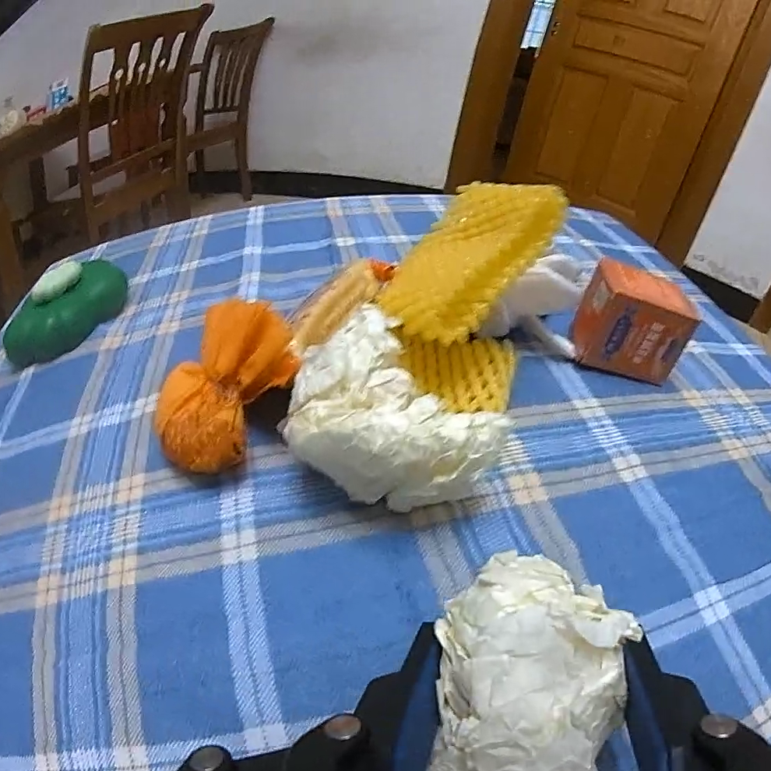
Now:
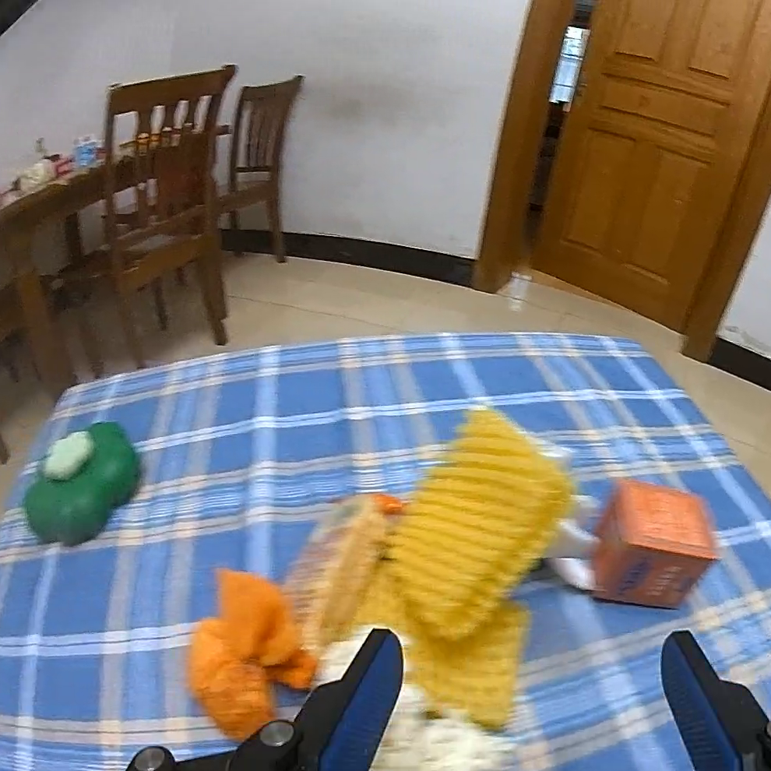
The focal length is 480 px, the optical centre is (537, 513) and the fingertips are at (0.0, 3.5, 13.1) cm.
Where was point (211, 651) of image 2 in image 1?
[184, 387]
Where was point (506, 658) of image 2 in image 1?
[493, 384]
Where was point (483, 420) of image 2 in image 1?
[475, 188]
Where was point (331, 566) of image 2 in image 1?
[322, 300]
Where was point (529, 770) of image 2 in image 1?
[521, 500]
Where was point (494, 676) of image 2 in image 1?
[482, 398]
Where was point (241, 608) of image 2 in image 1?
[225, 327]
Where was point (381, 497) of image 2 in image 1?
[372, 264]
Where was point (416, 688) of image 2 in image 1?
[407, 375]
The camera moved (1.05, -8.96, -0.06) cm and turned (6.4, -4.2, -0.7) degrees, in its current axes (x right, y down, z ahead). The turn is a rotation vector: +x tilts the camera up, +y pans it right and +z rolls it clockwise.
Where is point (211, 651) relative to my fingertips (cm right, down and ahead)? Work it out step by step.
Match in image 1: (184, 387)
Lens distortion: too large to triangulate
Depth ≈ 15.5 cm
Right of the camera ≈ -13.2 cm
Down from the camera ≈ 5.6 cm
From the fingertips = (right, down, depth) − fingertips = (-13.2, 5.6, 15.5) − (0.0, 3.5, 13.1) = (-13.2, 2.1, 2.4) cm
Is that point where the fingertips would close? no
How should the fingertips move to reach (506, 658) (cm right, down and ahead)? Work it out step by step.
Match in image 1: (493, 384)
Lens distortion: small
Corrected for the turn = (493, 384) rotated by (-6.4, 4.2, 0.7) degrees = (530, 440)
Parallax in y = 440 − 658 = -218 px
Pixels from centre = 440 − 513 = -73 px
Depth = (focal length × move down − pixels from centre × move ahead) / parallax = (480 × (-8.96) − (-73) × (-0.06)) / (-218) = (-4300.8 − 4.38) / (-218) = -4305.18 / (-218) = 19.7 cm
Right of the camera ≈ -1.3 cm
Down from the camera ≈ 6.2 cm
From the fingertips = (right, down, depth) − fingertips = (-1.3, 6.2, 19.7) − (0.0, 3.5, 13.1) = (-1.3, 2.7, 6.6) cm
Is that point where the fingertips would close? no
